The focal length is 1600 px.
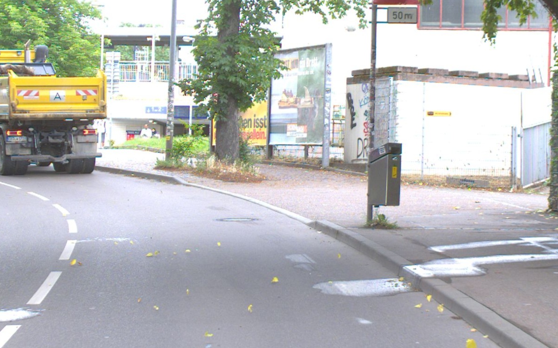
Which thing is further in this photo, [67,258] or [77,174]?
[77,174]

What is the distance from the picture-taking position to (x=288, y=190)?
33651 millimetres

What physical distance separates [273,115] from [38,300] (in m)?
31.5

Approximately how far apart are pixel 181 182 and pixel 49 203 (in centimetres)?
680

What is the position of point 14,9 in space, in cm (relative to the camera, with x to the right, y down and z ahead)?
(-1209, -749, 7254)

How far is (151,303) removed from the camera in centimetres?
1380

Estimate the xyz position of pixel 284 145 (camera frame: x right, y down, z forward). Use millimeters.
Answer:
(150, -791, 44964)

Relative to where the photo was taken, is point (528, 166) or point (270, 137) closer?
point (528, 166)

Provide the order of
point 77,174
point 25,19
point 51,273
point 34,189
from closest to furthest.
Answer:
1. point 51,273
2. point 34,189
3. point 77,174
4. point 25,19

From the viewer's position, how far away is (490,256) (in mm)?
17429

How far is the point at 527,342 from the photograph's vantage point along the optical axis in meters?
10.8

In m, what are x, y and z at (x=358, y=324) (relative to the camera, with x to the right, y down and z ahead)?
(0.62, 1.16, 12.46)

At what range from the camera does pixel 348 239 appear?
70.4 feet

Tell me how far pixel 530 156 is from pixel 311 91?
8167mm

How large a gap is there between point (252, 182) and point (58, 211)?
915cm

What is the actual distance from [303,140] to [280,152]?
1.91 meters

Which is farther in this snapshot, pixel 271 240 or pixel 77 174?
pixel 77 174

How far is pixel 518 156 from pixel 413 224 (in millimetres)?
18844

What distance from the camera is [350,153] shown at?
49.4 m

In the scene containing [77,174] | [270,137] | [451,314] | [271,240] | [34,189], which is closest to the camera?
[451,314]

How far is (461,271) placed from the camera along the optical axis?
619 inches

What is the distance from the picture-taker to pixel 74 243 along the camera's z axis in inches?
832

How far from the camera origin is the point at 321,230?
23033 mm
